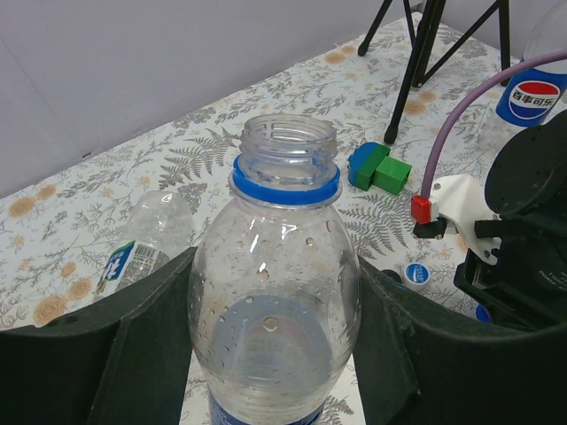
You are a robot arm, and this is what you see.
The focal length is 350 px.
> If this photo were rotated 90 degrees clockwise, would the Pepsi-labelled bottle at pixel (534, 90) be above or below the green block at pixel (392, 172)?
below
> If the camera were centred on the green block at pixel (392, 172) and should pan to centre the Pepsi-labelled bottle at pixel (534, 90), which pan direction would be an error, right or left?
left
